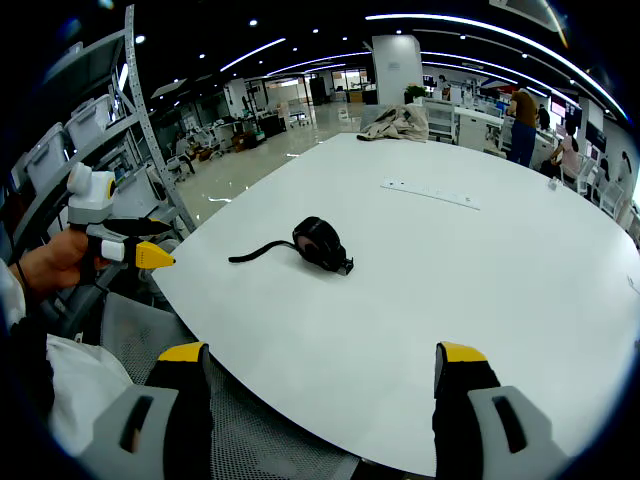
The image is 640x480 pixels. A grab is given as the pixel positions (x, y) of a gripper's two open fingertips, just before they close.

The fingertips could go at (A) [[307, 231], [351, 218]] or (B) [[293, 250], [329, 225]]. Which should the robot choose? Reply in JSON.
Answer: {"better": "B", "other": "finger_hits_object"}

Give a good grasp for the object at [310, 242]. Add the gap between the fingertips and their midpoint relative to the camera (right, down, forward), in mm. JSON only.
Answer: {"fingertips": [[292, 246], [337, 230]], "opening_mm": 85, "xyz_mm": [-15, -16, 371]}

